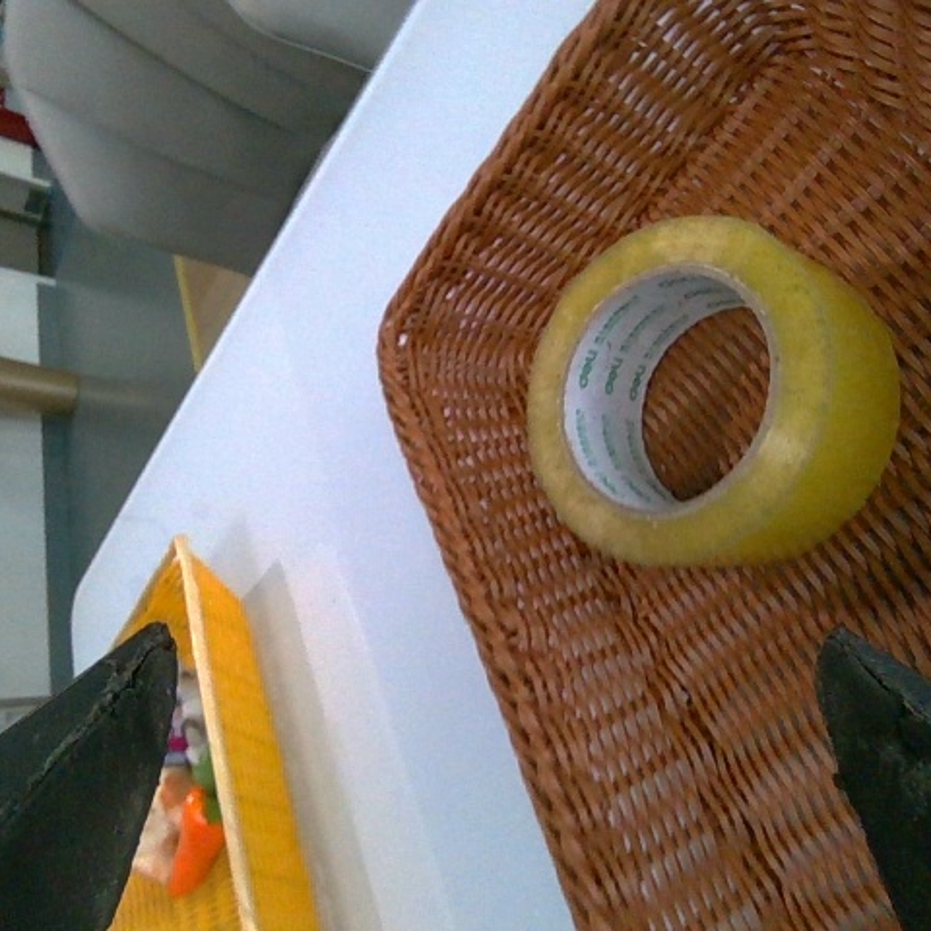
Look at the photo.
[INFO] approach-axis distance from fingertips to the tape located at column 809, row 470: 11 cm
[INFO] sideways alignment to the tape located at column 809, row 470: 10 cm to the right
